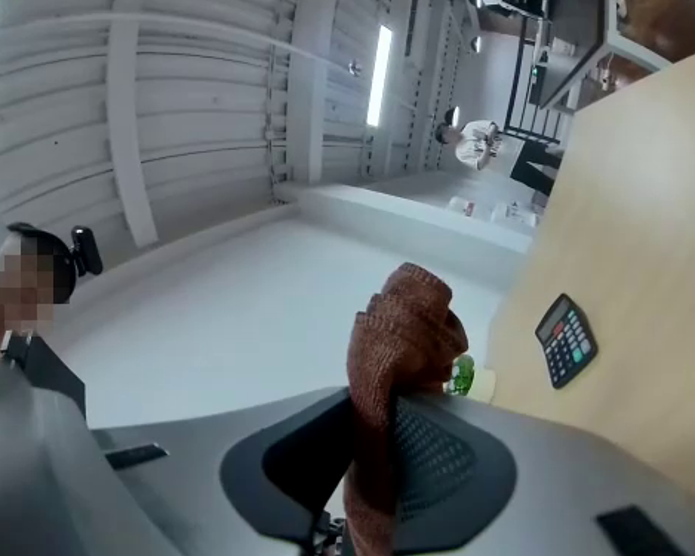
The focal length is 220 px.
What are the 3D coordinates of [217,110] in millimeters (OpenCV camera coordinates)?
(-1131, -1370, 1485)

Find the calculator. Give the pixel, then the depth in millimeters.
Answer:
(566,340), 283 millimeters

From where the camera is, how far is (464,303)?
3.828ft

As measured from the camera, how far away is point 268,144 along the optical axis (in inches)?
80.39

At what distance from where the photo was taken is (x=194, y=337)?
903 millimetres

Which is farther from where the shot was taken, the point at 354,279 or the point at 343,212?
the point at 343,212

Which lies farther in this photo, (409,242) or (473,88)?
(473,88)

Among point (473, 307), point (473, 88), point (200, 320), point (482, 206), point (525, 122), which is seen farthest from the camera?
point (473, 88)

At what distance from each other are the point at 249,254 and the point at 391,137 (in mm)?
3301

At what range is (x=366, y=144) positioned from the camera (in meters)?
3.340

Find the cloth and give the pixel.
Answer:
[400,337]

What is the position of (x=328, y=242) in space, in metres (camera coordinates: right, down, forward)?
(-0.154, -0.278, 1.740)

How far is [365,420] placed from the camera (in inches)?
3.52

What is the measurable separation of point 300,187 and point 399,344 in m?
2.298

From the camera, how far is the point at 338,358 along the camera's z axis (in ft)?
2.866

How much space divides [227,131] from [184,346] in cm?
178.5

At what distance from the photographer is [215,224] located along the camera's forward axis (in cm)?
160.9

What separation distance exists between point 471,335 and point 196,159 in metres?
2.311

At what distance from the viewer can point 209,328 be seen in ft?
3.137
